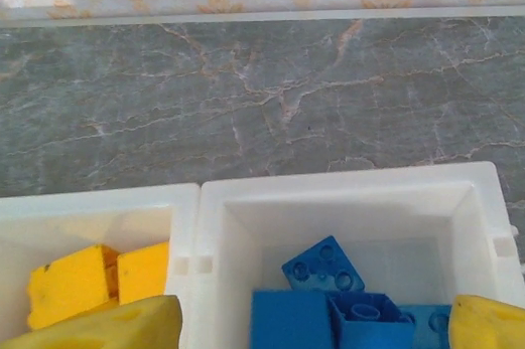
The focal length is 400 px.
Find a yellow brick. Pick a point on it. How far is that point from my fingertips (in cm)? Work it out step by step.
Where the fingertips would meet: at (317, 314), depth ≈ 9.3 cm
Yellow brick: at (77, 285), depth ≈ 19.6 cm
Forward = object depth − fingertip depth = 19.6 − 9.3 = 10.3 cm
Right of the fingertips ≈ -12.0 cm
Down from the fingertips ≈ 2.5 cm
Straight-line distance = √(forward² + right² + down²) = √(10.3² + (-12.0)² + 2.5²) = 16.0 cm
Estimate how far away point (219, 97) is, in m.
0.282
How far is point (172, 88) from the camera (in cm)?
29.0
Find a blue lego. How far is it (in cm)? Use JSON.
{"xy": [373, 331], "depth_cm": 16.1}
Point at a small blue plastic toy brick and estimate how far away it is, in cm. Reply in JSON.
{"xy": [292, 346], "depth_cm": 16.0}
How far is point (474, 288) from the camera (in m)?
0.164
